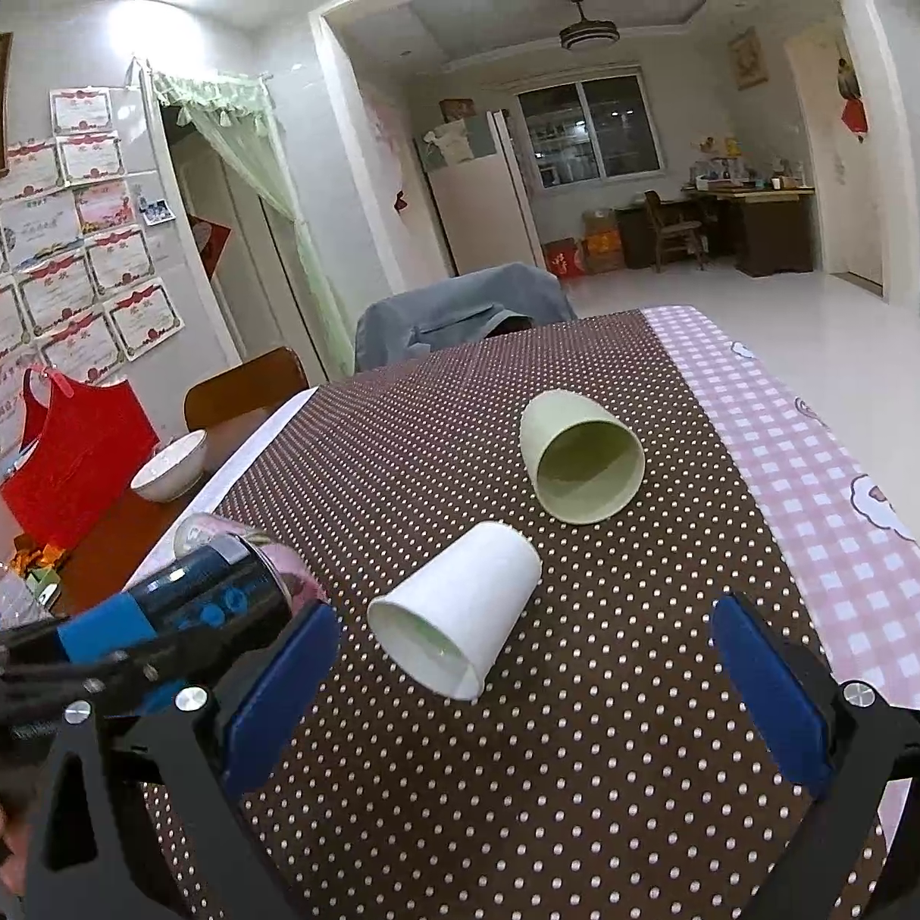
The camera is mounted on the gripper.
How wide do my fingers need to spread to hold the white paper cup at x=459, y=607?
1: 5.9 centimetres
2: 12.0 centimetres
3: 49.5 centimetres
4: 24.4 centimetres
1
how far is the dotted brown tablecloth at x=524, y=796 from the pink checked strip at x=849, y=531 in real life
1: 24.8 centimetres
2: 37.2 centimetres
1
Taking depth into account, what's the distance between the pale green cup at x=580, y=463 and the white paper cup at x=459, y=607?
1: 56.2 centimetres
2: 99.3 centimetres
3: 31.8 centimetres
4: 18.0 centimetres
4
